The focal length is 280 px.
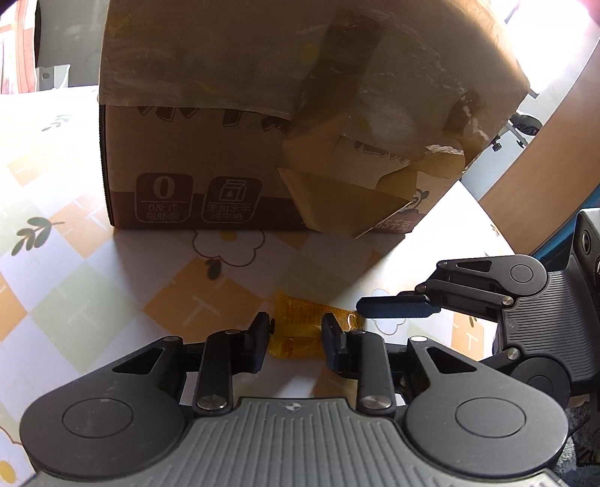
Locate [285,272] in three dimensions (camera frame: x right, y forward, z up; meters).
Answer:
(-0.006, 0.206, -0.014)

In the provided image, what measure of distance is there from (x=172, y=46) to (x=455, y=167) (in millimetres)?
179

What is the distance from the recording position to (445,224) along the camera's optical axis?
0.364 m

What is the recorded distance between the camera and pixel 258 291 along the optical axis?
18.8 centimetres

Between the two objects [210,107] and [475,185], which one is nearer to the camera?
[210,107]

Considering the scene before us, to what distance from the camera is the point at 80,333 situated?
12.2 cm

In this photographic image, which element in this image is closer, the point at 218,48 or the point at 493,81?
the point at 218,48

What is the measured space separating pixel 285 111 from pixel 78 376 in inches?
7.18

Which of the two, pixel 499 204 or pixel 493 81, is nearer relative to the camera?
pixel 493 81

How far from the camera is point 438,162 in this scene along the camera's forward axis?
17.6cm

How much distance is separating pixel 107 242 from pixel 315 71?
16.7 centimetres

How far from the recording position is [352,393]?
0.543 feet

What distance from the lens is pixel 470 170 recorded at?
132.8 centimetres

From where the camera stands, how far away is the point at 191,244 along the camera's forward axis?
18.9 centimetres

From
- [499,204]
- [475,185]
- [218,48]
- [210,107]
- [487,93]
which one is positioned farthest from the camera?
[475,185]

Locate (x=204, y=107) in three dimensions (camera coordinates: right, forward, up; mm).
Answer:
(-44, 121, 73)

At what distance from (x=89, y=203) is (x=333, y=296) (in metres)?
0.204

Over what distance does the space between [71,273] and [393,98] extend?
0.227 meters

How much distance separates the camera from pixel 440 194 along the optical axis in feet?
0.829

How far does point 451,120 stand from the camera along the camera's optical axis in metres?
0.165

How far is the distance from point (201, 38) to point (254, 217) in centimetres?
13.2

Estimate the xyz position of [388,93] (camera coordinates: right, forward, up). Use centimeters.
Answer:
(5.5, 13.6, 9.3)

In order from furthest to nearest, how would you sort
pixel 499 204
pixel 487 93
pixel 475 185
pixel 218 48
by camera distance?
pixel 475 185 > pixel 499 204 > pixel 487 93 > pixel 218 48
